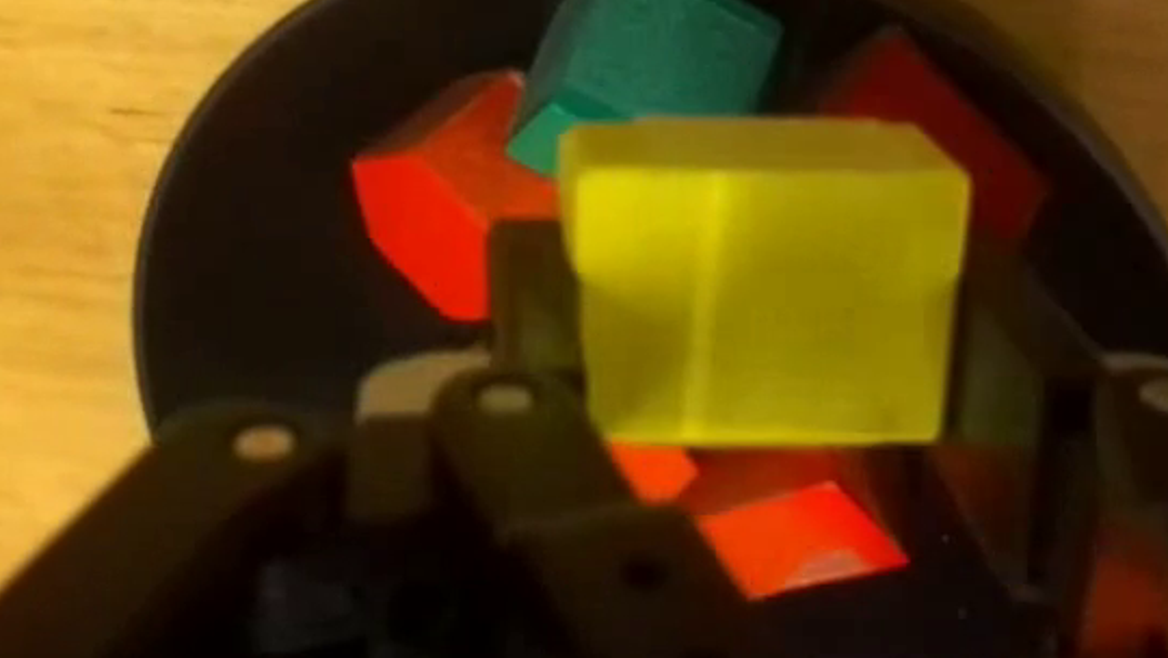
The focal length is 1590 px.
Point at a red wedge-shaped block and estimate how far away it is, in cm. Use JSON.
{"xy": [881, 85], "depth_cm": 24.5}
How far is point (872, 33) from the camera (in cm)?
25.6
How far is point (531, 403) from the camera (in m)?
0.125
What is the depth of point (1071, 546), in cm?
13.2
